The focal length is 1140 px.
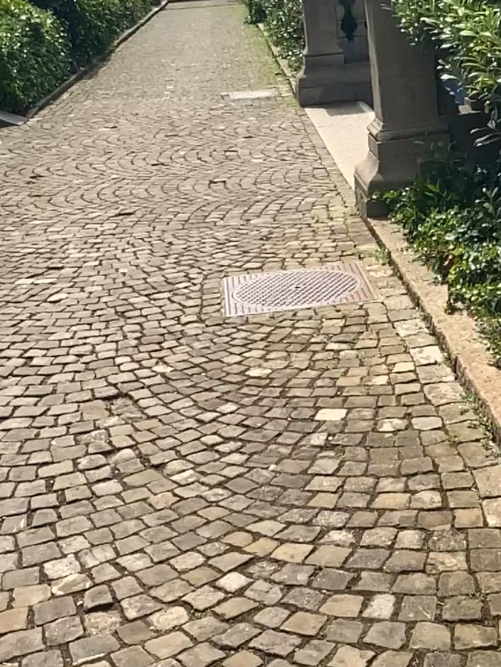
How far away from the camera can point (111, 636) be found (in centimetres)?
260

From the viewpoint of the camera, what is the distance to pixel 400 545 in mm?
2859

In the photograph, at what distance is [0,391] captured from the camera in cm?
436

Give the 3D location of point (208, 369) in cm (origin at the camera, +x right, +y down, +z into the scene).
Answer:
(-16, 14, 432)

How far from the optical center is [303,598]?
105 inches

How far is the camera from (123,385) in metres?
4.25

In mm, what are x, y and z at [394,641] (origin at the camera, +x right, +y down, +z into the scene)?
(315, 675, 2456)

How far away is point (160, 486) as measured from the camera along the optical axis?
3.35 meters

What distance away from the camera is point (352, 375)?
4.09m

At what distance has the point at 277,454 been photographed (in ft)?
11.4

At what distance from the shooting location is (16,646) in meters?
2.61
